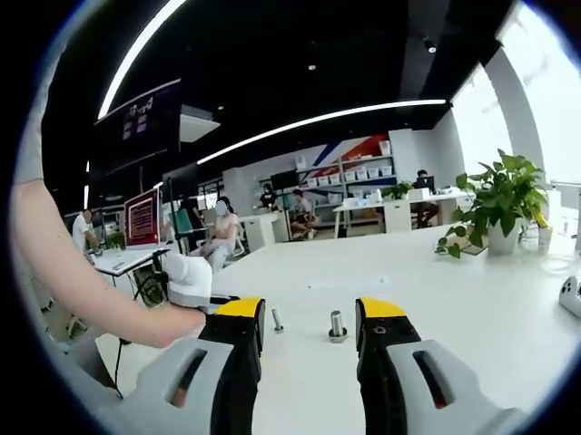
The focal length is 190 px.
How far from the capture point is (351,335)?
304 millimetres

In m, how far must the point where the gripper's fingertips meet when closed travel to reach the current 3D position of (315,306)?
0.355

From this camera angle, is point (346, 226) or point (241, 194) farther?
point (241, 194)

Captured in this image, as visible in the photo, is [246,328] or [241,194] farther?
[241,194]

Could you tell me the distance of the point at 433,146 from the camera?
14.507 ft

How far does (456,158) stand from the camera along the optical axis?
3.350 meters

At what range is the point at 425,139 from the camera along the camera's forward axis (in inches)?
177.55

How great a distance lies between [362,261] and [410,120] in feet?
18.954

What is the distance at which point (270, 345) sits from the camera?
1.005 ft

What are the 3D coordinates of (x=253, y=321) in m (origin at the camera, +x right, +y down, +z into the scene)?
(-0.023, 0.050, 0.078)

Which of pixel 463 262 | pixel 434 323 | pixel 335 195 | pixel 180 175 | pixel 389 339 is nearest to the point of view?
pixel 389 339

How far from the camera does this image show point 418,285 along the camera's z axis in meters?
0.419

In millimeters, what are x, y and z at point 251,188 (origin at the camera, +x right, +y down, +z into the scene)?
(-1618, -842, 5697)

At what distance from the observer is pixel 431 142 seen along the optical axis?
4.437 meters

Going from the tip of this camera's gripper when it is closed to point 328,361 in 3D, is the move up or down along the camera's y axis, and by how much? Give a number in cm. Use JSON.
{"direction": "down", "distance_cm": 18.6}

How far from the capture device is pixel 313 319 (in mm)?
383

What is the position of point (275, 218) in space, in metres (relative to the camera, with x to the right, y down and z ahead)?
(-0.663, 0.080, 4.478)

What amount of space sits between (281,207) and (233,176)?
2.267 meters

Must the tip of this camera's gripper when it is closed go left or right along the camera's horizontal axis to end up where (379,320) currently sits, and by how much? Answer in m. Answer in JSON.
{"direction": "right", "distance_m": 0.026}

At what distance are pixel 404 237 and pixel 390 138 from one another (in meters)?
4.995

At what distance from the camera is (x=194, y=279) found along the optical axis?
0.215 meters

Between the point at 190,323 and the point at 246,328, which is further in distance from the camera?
the point at 190,323

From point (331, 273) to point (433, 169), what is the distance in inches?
216.47

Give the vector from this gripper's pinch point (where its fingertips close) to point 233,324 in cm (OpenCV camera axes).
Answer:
(-4.3, -0.6, -5.5)

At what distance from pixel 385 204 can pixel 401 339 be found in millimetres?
3400

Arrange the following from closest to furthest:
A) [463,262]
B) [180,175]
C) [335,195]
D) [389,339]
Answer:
1. [389,339]
2. [463,262]
3. [180,175]
4. [335,195]

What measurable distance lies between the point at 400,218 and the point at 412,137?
10.437 feet
